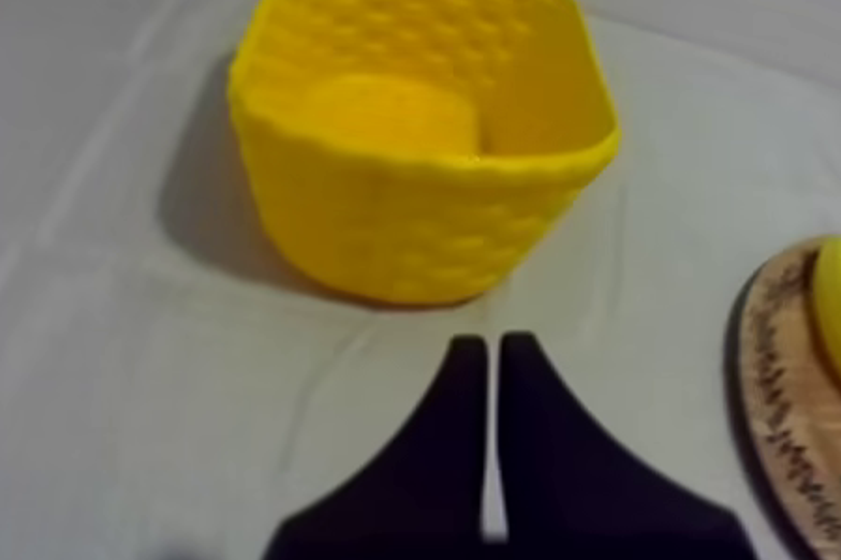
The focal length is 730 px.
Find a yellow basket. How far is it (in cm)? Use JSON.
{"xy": [401, 223], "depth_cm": 33.5}
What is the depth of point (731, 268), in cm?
48.7
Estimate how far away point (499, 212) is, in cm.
33.9
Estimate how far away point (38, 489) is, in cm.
27.1
